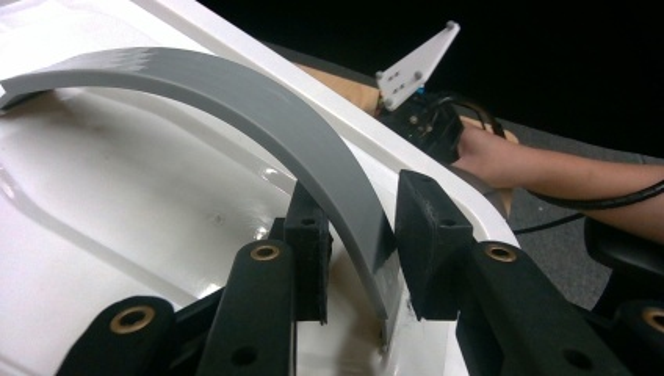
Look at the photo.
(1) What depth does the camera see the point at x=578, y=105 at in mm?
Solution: About 1038 mm.
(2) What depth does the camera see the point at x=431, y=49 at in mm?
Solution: About 310 mm.
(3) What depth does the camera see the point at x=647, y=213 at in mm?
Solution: About 349 mm.
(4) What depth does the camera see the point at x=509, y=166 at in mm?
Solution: About 348 mm.
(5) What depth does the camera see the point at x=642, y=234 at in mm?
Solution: About 368 mm.
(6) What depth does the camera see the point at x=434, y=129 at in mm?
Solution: About 323 mm.
